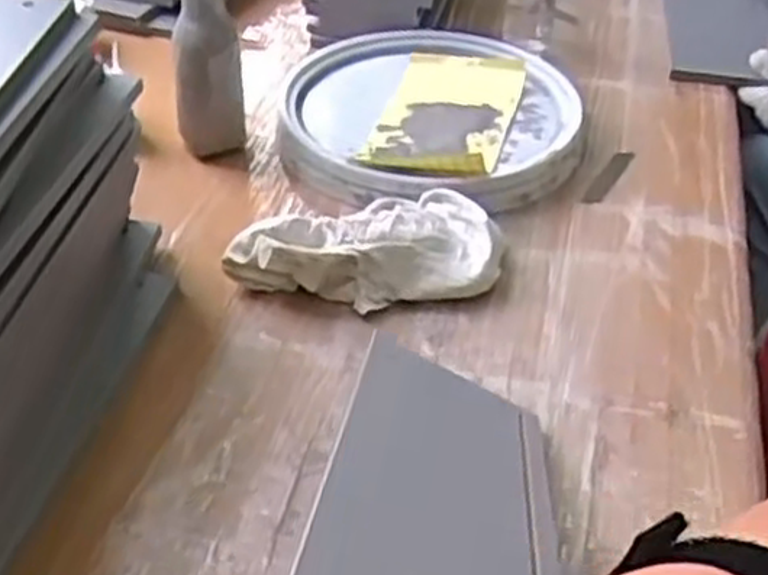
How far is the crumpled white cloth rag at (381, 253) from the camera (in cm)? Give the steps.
Endpoints: (231, 279), (502, 235)
Real size ≈ 22.8 cm
Apparent size = sqrt((502 - 231)^2 + (279 - 235)^2) = 275 px
Focal length ≈ 1030 px
Distance = focal length * real size / apparent size = 1030 * 22.8 / 275 = 85.4 cm
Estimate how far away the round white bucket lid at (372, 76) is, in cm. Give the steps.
Endpoints: (278, 114), (586, 127)
Real size ≈ 31.1 cm
Apparent size = sqrt((586 - 278)^2 + (127 - 114)^2) = 308 px
Distance = focal length * real size / apparent size = 1030 * 31.1 / 308 = 104.0 cm
